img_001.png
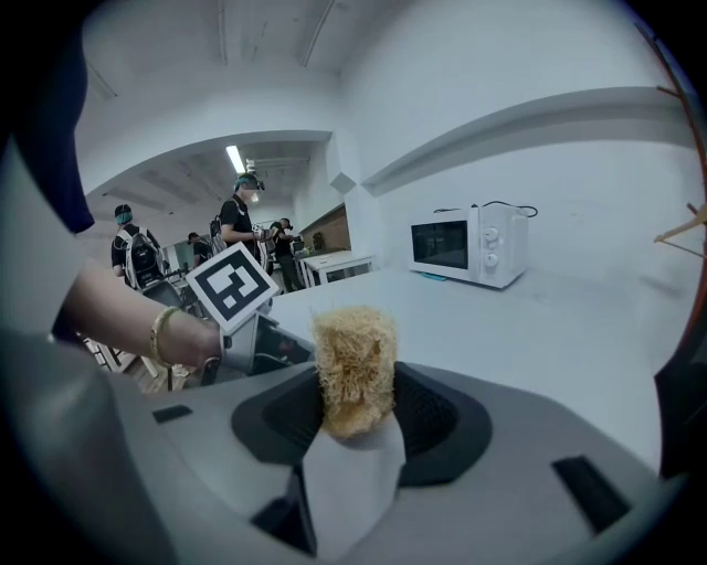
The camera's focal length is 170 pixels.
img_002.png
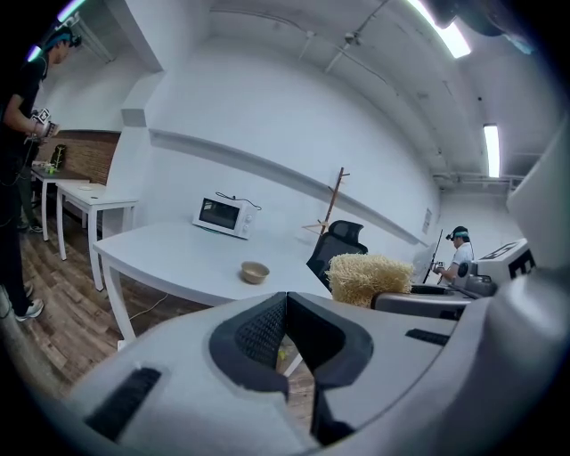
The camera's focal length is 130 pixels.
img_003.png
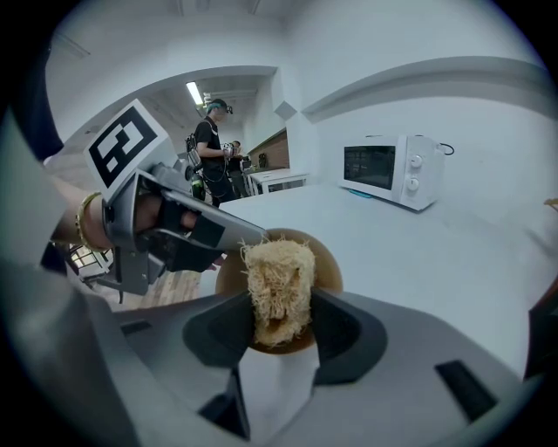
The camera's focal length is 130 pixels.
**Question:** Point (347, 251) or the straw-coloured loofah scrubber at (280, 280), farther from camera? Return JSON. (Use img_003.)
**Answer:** {"answer": "point (347, 251)"}

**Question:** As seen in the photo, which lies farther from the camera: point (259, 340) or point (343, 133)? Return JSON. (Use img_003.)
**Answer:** {"answer": "point (343, 133)"}

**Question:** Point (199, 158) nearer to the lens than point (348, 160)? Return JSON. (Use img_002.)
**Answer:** {"answer": true}

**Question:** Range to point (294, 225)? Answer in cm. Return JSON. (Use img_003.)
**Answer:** {"answer_cm": 36.3}

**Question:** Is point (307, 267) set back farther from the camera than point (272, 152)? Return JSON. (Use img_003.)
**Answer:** {"answer": false}

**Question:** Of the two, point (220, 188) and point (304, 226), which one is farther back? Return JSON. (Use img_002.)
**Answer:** {"answer": "point (304, 226)"}

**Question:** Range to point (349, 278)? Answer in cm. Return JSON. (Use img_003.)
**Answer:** {"answer_cm": 18.8}

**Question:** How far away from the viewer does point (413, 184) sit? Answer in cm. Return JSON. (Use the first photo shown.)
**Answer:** {"answer_cm": 114.1}

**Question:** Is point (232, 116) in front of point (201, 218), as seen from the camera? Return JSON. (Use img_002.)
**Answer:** {"answer": false}

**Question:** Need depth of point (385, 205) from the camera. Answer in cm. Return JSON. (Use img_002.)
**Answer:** {"answer_cm": 165.9}

